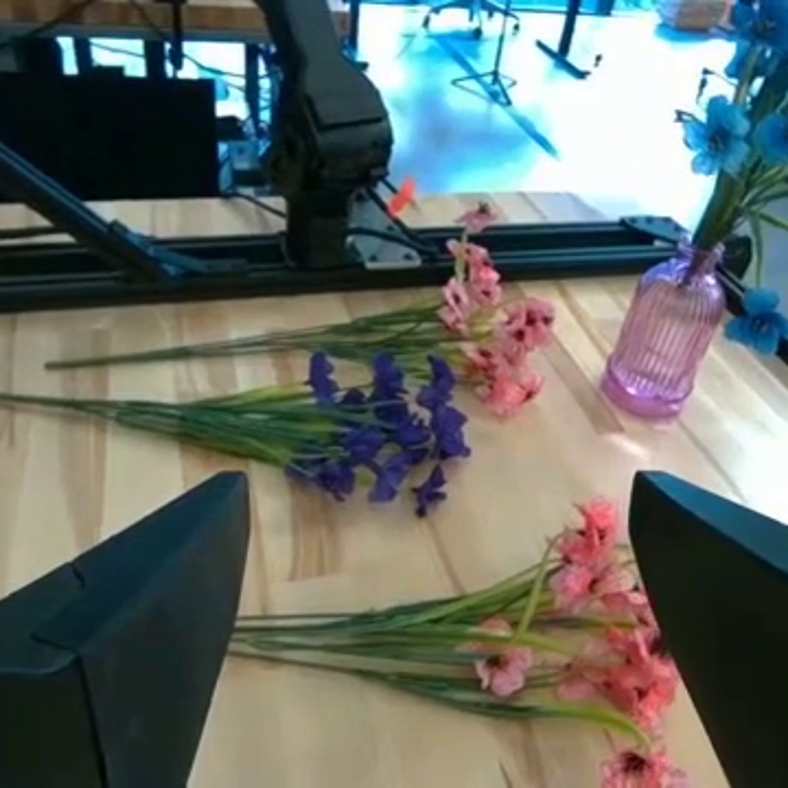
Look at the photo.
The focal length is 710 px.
A grasp on the pink vase requires a jaw opening of about 0.057 metres.
The camera's distance to the pink vase comes out to 0.481 metres.
The estimated length of the pink vase is 0.126 metres.
